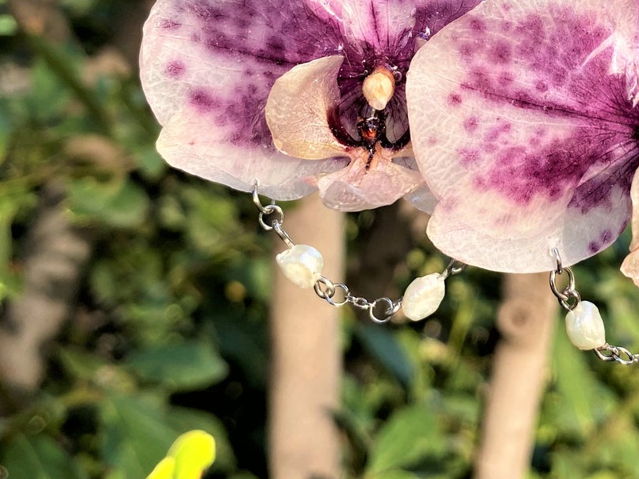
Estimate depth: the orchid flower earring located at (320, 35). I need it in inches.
It's 8.3 in away.

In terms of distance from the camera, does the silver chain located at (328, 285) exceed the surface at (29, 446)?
No

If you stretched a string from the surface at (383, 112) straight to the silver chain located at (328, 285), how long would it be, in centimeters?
Just about 3.1 cm.

